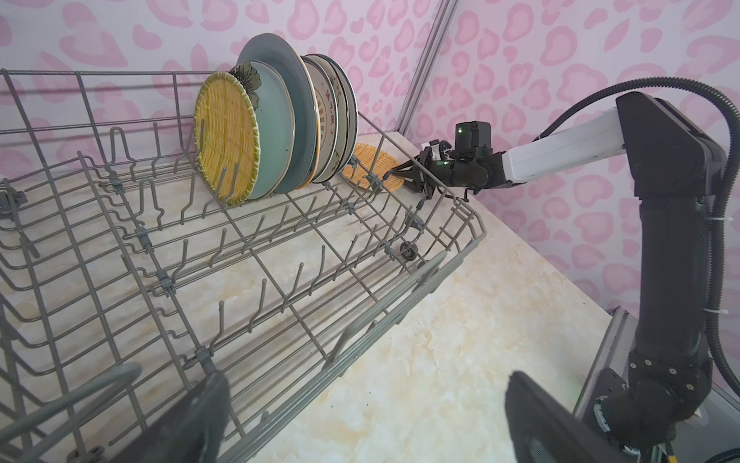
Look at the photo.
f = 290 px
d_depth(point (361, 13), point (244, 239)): 18.8 cm.
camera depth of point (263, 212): 50.9 cm.
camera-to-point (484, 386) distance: 43.5 cm.
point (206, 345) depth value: 34.7 cm.
